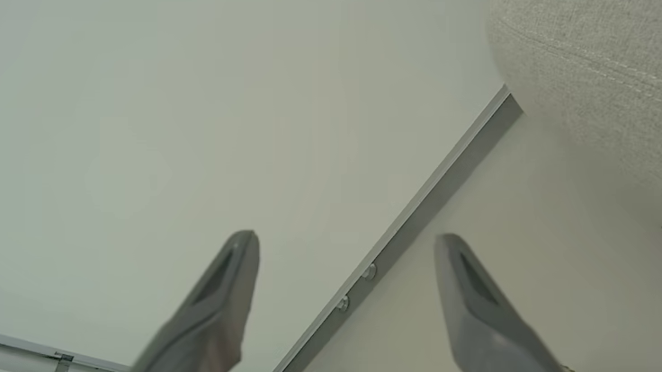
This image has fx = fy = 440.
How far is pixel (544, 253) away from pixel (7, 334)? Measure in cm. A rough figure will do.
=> About 92 cm apart.
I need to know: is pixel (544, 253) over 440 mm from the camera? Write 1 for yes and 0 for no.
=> 1
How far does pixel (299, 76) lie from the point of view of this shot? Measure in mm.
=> The depth is 639 mm.
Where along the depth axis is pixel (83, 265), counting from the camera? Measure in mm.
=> Its depth is about 734 mm.
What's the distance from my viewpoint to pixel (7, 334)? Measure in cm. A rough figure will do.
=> That's 77 cm.
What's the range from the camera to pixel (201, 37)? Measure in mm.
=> That's 590 mm.
